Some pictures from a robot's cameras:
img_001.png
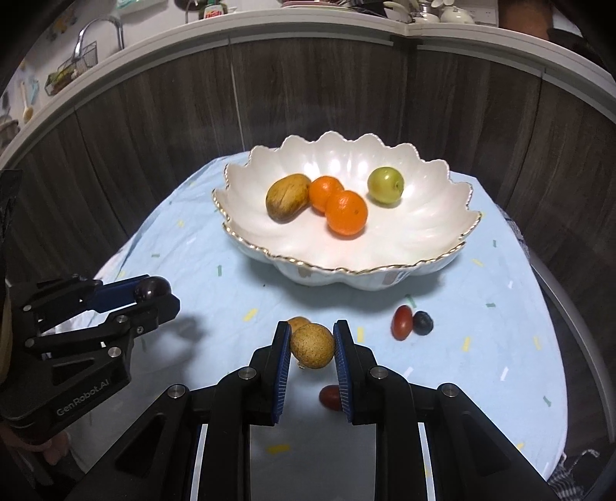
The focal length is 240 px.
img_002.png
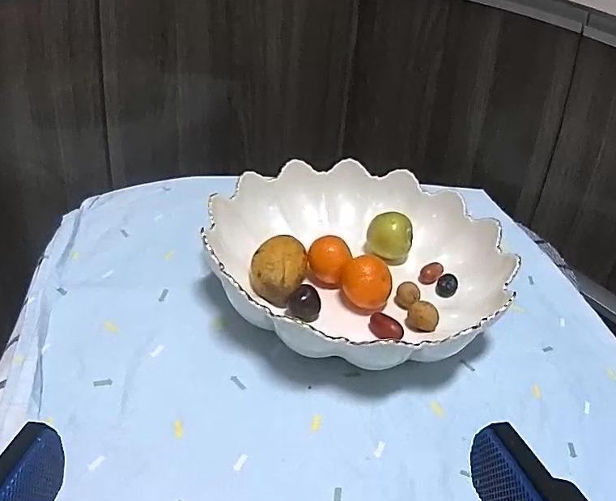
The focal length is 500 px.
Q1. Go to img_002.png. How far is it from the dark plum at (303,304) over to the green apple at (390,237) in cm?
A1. 12.7

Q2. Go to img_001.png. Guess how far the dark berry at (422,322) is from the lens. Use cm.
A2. 17.3

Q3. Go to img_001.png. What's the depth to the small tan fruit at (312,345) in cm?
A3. 10.3

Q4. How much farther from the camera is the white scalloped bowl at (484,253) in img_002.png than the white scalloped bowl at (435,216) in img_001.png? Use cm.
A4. 21.2

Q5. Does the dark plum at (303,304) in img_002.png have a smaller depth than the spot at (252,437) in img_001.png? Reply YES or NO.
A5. NO

